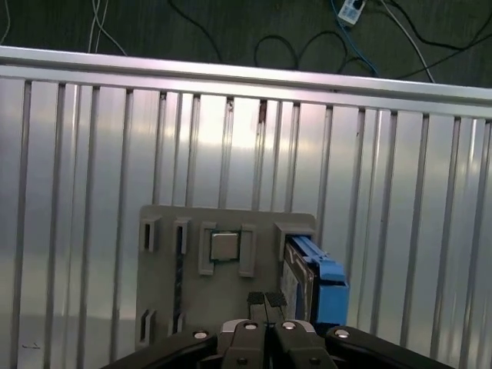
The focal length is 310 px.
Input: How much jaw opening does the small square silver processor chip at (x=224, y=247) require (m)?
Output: 0.031 meters
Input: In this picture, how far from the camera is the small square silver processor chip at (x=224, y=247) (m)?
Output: 0.353 meters
